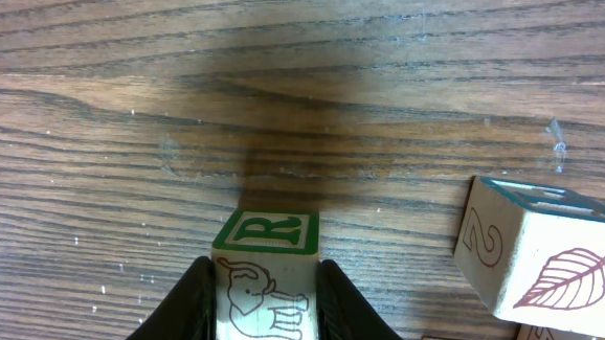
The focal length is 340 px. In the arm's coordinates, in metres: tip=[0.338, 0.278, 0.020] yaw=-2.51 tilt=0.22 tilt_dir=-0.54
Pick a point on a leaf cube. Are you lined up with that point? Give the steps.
Leaf cube: pixel (531, 253)
Going straight down, the gripper lands at: (275, 277)
Error right in the image: about 0.063 m
Error up in the image: about 0.013 m
Image right, in the arm's axes = (cos(yaw), sin(yaw)) = (cos(-2.51), sin(-2.51)) = (-0.807, -0.590)
Image up, in the arm's axes = (-sin(yaw), cos(yaw)) = (0.590, -0.807)
Move = error right * image right + error up * image up = 0.063 * (-0.807, -0.590) + 0.013 * (0.590, -0.807) = (-0.043, -0.048) m
New position = tip + move = (0.338, 0.278) + (-0.043, -0.048) = (0.295, 0.230) m
Distance to move = sqrt((-0.043)^2 + (-0.048)^2) = 0.064 m
Lined up (within 0.02 m)? 0.064 >= 0.02, so no
